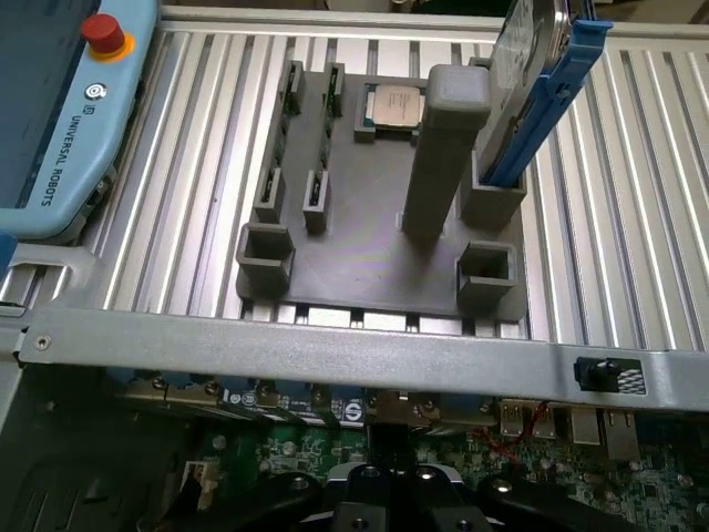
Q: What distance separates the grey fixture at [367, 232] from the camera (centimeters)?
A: 33.4 centimeters.
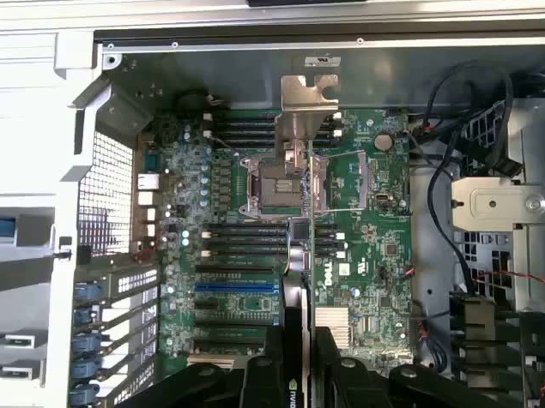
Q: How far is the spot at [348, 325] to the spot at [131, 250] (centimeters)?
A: 24.6 centimeters.
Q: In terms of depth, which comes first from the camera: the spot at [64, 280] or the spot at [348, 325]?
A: The spot at [64, 280].
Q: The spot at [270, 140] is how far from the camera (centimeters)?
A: 39.5 centimeters.
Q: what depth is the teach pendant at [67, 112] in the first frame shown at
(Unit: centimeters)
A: 33.4 centimeters.
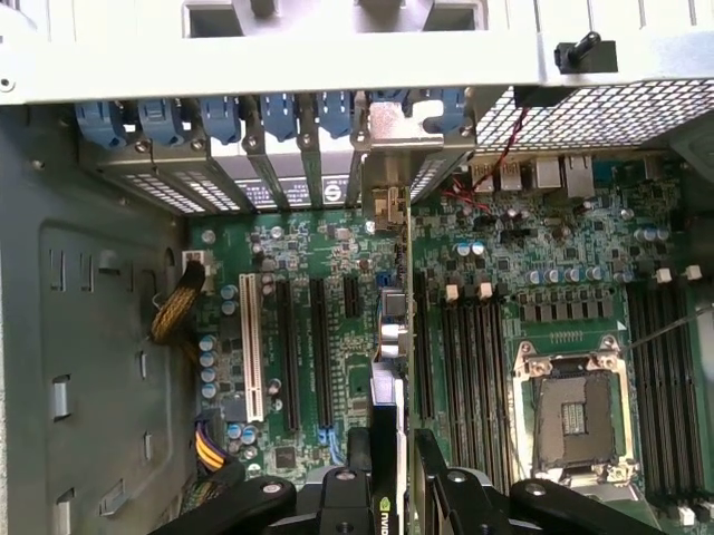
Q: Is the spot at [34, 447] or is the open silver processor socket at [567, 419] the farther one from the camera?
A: The open silver processor socket at [567, 419].
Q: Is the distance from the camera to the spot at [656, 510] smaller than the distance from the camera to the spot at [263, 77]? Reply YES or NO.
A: NO.
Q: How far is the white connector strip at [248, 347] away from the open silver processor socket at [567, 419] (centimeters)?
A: 20.5 centimeters.
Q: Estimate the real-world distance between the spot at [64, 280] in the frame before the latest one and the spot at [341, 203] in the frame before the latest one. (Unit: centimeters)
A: 27.3 centimeters.
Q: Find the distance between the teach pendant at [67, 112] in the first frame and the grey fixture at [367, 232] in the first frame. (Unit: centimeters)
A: 25.1 centimeters.
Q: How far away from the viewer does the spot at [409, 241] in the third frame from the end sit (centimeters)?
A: 33.1 centimeters.
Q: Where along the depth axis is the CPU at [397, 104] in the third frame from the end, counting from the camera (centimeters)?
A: 36.7 centimeters.
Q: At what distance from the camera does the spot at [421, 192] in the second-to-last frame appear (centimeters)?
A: 38.5 centimeters.
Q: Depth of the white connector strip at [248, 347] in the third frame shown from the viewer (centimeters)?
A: 25.5 centimeters.
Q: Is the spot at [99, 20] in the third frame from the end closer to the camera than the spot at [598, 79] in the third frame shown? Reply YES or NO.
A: NO.
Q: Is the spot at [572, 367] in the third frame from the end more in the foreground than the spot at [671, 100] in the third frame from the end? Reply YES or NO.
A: YES.
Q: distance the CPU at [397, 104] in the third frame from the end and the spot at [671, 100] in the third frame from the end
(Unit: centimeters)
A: 26.2 centimeters.
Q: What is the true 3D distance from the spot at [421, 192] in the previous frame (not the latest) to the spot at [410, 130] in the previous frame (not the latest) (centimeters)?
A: 7.3 centimeters.
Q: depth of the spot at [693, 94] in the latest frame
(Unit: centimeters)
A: 18.3 centimeters.
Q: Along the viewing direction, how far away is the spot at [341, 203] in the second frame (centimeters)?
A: 38.1 centimeters.
